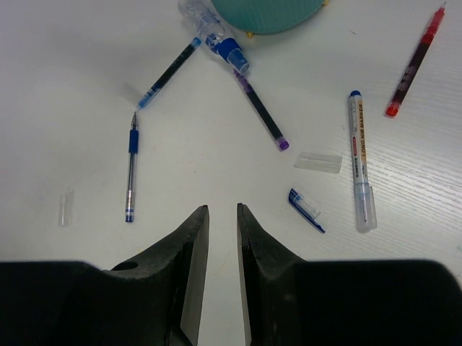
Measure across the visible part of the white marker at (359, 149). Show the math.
Physical size ≈ 13.3 cm
Edges: (354, 91), (367, 231)
Apparent size = √((367 − 354)² + (231 − 91)²) = 141 px
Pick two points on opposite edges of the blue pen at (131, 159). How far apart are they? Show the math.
Physical size ≈ 13.7 cm
Edges: (128, 222), (135, 112)
Apparent size = √((135 − 128)² + (222 − 112)²) = 110 px
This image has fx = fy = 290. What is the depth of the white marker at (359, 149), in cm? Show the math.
Depth = focal length × physical size ÷ apparent size = 290 × 13.3 ÷ 141 = 27.4 cm
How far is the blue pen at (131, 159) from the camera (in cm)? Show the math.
Depth = focal length × physical size ÷ apparent size = 290 × 13.7 ÷ 110 = 36.1 cm
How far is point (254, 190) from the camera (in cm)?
29.4
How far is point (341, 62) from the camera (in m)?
0.29
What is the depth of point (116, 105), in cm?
37.5
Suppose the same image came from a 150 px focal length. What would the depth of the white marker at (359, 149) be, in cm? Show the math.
Depth = focal length × physical size ÷ apparent size = 150 × 13.3 ÷ 141 = 14.1 cm
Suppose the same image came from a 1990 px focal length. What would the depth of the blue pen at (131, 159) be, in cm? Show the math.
Depth = focal length × physical size ÷ apparent size = 1990 × 13.7 ÷ 110 = 247.8 cm
